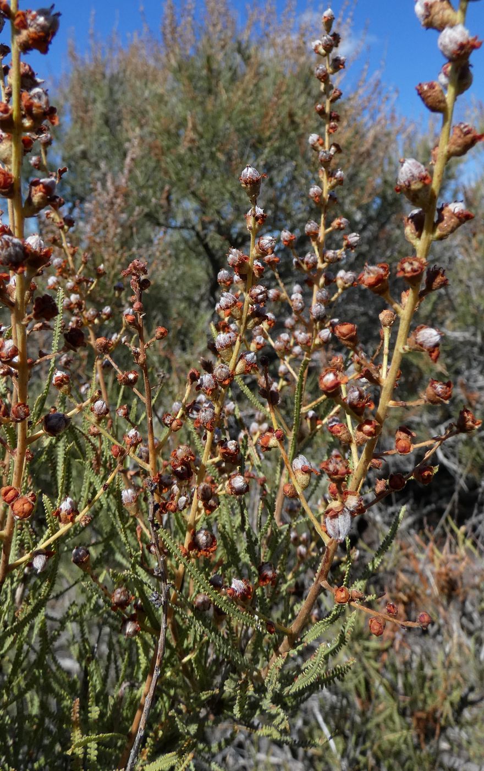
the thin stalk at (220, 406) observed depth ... 6.6 inches.
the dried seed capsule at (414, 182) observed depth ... 4.7 inches.
